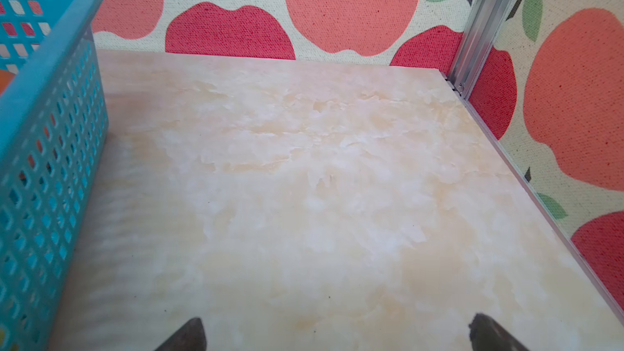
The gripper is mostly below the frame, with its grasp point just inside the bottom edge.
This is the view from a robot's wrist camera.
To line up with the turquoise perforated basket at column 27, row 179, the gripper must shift left.
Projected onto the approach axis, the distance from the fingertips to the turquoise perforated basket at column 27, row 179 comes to 4.9 cm.
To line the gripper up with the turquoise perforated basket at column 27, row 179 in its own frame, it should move 14.3 cm left and 3.1 cm up.
